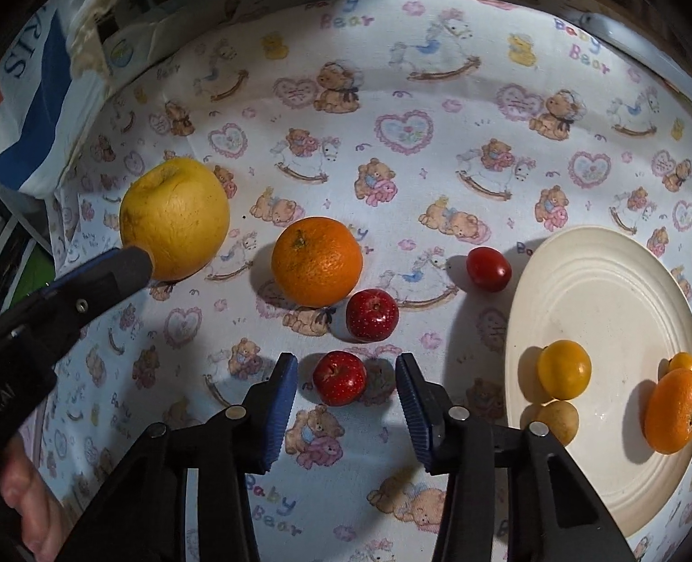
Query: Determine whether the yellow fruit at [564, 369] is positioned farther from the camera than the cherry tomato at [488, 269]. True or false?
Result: False
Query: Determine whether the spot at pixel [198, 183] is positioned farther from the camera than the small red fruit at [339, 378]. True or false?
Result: True
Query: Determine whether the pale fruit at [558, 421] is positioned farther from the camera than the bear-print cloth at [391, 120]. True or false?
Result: False
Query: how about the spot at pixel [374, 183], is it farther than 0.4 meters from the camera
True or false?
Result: False
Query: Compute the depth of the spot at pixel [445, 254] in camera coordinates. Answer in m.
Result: I'd estimate 0.165 meters.
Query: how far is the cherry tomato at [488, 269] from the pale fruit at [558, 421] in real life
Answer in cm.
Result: Close to 8.7 centimeters.
